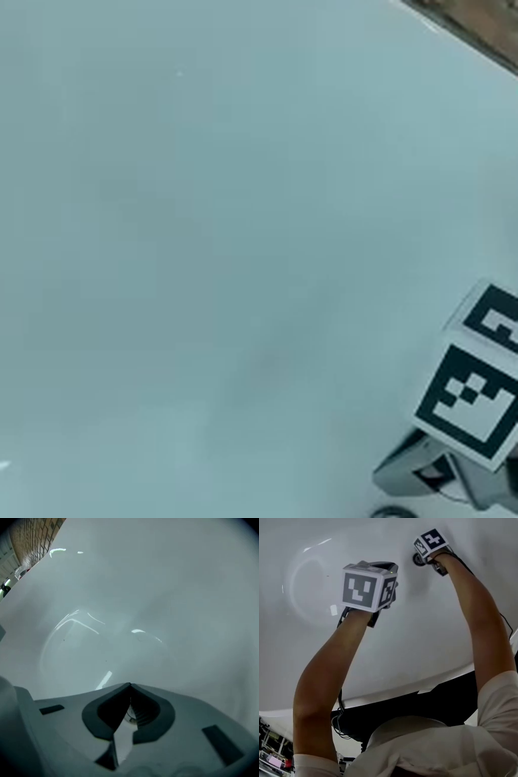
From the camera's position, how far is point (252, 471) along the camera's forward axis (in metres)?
0.324

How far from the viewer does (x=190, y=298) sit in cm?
32.4

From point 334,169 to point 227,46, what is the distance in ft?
0.419

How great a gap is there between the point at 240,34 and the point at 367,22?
0.097 m

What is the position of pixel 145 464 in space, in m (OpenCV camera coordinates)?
(-0.119, 0.182, 0.317)

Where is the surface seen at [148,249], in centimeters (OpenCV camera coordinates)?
(-8.6, -0.9, 29.7)

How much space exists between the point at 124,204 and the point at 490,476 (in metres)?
0.310

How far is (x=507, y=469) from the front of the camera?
15.3cm

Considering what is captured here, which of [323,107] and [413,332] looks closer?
[323,107]

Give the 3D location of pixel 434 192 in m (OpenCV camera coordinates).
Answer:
(0.165, -0.072, 0.330)

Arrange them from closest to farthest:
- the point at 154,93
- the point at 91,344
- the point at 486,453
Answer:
the point at 486,453 < the point at 154,93 < the point at 91,344

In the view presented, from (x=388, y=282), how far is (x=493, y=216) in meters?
0.133

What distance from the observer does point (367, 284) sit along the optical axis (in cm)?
35.6

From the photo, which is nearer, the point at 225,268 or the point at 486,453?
the point at 486,453

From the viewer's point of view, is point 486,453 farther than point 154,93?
No

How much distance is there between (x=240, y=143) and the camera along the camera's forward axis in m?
0.284

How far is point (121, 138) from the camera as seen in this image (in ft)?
0.849

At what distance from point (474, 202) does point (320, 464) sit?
318 mm

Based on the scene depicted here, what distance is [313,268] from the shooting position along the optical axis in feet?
1.135

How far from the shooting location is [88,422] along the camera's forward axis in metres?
0.304

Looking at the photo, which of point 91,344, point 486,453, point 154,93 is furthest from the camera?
point 91,344

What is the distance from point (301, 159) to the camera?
303 mm

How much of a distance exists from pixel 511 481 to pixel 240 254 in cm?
27.6
